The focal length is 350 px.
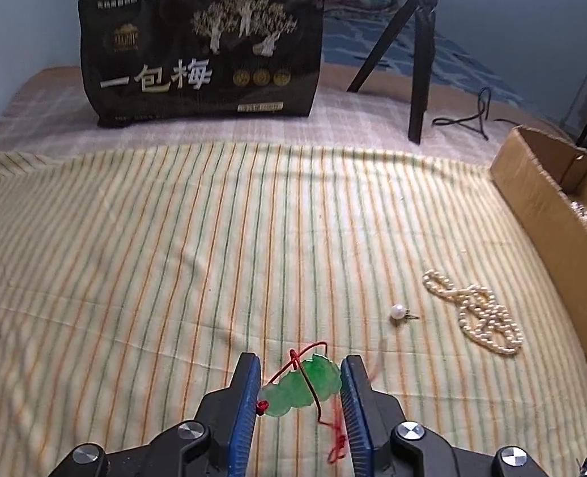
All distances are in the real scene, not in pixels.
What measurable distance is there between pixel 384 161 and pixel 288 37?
0.500ft

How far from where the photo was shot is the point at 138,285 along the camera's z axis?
0.625 ft

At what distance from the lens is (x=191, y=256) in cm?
21.0

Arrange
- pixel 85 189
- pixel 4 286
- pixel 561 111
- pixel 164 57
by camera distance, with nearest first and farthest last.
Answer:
pixel 4 286, pixel 85 189, pixel 164 57, pixel 561 111

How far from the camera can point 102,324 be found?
16.9cm

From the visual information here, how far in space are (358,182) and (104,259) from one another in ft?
0.65

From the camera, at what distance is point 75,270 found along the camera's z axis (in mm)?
190

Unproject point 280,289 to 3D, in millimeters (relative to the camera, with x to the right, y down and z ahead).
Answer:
(-8, 29, 201)

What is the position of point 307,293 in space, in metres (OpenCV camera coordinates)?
(0.008, 0.032, 0.201)

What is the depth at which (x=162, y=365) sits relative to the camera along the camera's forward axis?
160 millimetres

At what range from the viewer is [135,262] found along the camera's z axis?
20.1 centimetres

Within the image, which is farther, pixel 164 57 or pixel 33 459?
pixel 164 57

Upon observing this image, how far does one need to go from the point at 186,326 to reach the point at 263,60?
0.846 ft

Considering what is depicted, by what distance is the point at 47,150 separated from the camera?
27.9 centimetres

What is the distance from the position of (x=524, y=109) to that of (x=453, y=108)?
340 mm

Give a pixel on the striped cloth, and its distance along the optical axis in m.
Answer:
[71, 315], 0.169 m

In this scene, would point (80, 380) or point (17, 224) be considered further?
point (17, 224)

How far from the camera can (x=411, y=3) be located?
307 mm
